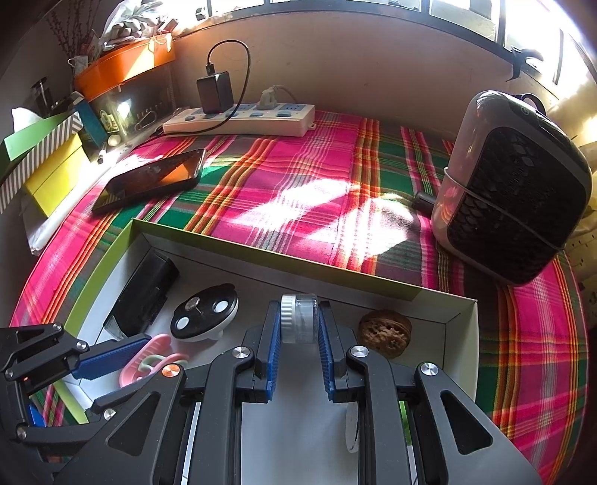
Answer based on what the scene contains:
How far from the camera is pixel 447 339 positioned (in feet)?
0.374

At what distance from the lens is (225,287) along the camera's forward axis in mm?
132

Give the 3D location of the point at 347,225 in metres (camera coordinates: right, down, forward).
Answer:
(0.040, -0.020, 0.179)

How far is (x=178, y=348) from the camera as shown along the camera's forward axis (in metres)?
0.122

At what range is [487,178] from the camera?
0.098 m

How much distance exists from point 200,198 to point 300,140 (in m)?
0.150

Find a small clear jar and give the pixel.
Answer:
(300, 317)

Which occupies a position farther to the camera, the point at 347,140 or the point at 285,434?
the point at 347,140

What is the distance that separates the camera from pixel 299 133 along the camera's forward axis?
272 millimetres

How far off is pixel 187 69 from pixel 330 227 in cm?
52.3

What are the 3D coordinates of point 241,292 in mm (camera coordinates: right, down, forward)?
(-36, 27, 144)

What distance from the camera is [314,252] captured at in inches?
6.47

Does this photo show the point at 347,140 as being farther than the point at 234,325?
Yes

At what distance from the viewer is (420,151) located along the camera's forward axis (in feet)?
0.865

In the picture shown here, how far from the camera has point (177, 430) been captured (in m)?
0.045

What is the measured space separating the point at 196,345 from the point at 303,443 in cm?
8.5

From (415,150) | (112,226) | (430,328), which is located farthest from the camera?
(415,150)

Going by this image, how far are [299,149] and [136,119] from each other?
402mm
